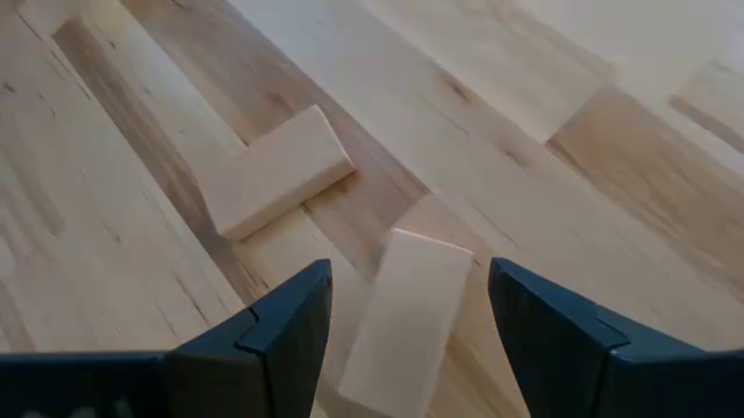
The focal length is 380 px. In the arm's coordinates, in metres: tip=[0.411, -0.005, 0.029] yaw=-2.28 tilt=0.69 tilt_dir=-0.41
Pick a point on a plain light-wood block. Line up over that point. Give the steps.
Plain light-wood block: pixel (388, 381)
Spot straight below the gripper: (431, 285)
Gap right in the picture: about -0.017 m
Gap up in the picture: about -0.034 m
Picture right, in the arm's axes = (cos(yaw), sin(yaw)) = (cos(-2.28), sin(-2.28)) = (-0.651, -0.759)
Picture up, in the arm's axes = (-sin(yaw), cos(yaw)) = (0.759, -0.651)
Move = gap right * picture right + gap up * picture up = -0.017 * (-0.651, -0.759) + (-0.034) * (0.759, -0.651) = (-0.015, 0.035) m
Goal = tip + move = (0.411, -0.005) + (-0.015, 0.035) = (0.396, 0.030) m
Distance to move = sqrt((-0.015)^2 + 0.035^2) = 0.038 m
Lined up before the move (within 0.02 m)? 0.038 >= 0.02, so no
